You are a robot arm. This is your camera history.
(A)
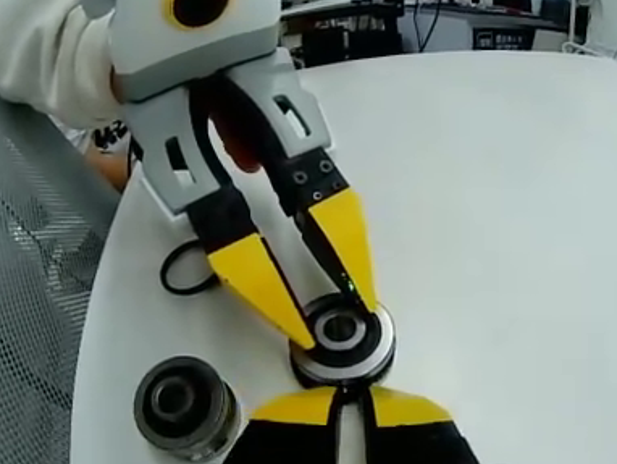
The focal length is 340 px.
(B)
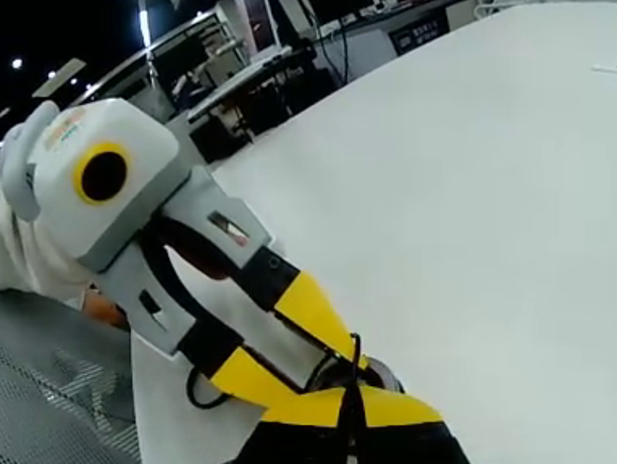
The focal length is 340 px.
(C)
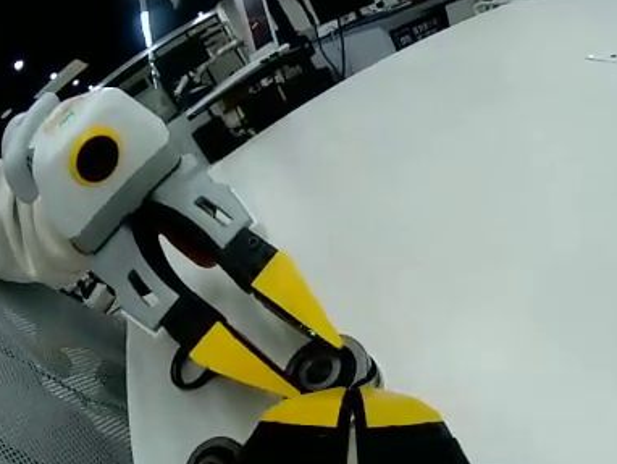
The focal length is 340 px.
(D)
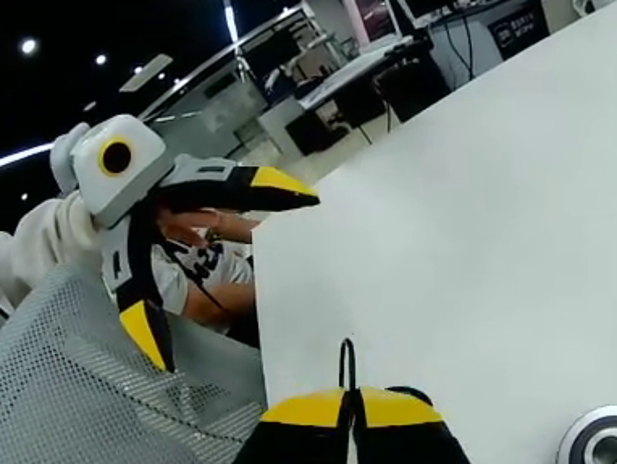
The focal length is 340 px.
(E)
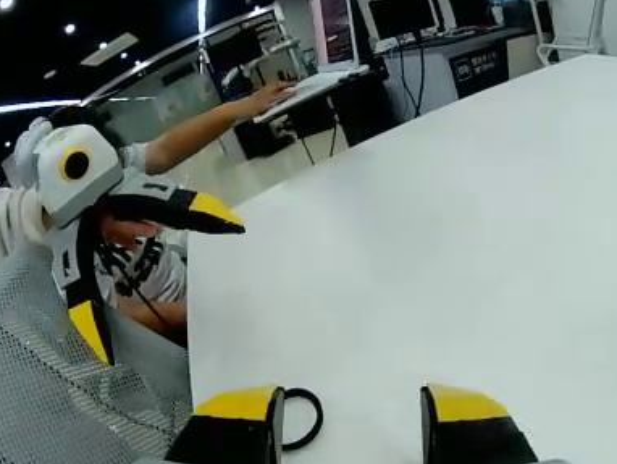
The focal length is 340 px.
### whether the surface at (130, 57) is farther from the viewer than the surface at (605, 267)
Yes

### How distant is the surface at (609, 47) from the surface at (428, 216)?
Approx. 71.9 inches

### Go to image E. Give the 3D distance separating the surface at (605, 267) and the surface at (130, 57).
Approx. 244.0 inches

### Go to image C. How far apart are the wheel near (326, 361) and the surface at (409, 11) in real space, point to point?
Approx. 87.5 inches

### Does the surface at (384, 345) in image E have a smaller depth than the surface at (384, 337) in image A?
No

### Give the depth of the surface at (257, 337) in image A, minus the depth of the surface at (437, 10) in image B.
-63.7 inches

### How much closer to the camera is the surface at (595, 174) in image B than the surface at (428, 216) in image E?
6.5 inches

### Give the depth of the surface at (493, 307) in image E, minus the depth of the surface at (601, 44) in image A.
-43.6 inches

